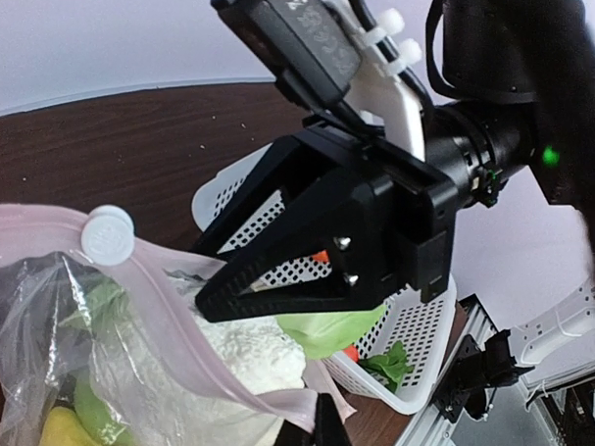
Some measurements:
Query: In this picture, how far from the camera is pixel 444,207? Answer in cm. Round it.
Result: 11
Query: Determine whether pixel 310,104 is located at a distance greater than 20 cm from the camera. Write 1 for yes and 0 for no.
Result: 0
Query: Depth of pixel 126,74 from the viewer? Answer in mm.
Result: 499
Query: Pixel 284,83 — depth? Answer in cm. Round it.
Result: 10
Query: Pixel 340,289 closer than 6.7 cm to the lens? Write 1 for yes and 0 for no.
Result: 0
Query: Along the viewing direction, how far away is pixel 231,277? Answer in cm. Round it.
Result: 12
